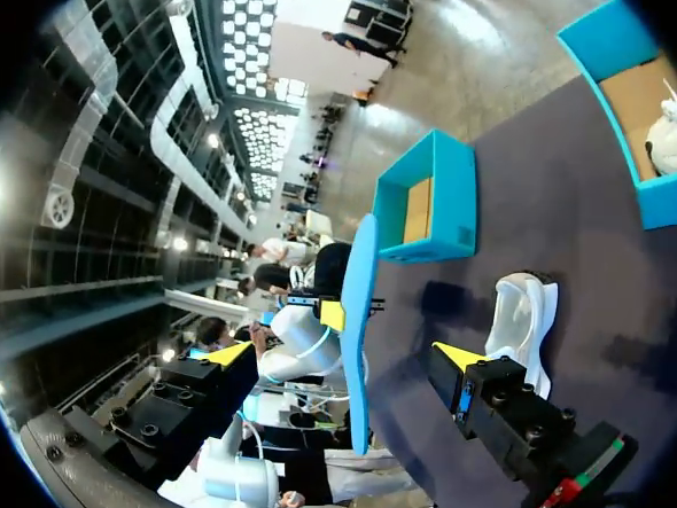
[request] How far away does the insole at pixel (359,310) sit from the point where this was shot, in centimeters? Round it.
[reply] 20 cm
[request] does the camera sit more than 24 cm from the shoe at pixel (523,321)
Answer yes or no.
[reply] yes
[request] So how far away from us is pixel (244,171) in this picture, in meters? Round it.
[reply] 6.93 m
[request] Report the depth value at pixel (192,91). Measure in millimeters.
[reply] 3871 mm
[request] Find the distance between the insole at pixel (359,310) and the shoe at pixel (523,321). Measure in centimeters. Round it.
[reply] 32 cm
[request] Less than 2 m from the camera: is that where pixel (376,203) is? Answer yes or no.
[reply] yes
